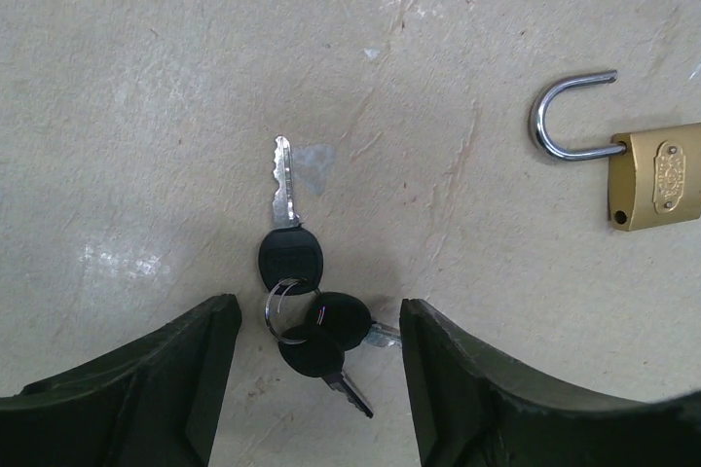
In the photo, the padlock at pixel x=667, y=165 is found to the right of the gripper.
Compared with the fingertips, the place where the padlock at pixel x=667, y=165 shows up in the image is higher.
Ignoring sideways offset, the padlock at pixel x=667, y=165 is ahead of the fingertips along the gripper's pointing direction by 3.8 cm.
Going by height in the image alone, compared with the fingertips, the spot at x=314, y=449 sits lower.
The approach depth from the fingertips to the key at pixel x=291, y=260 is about 1.0 cm.
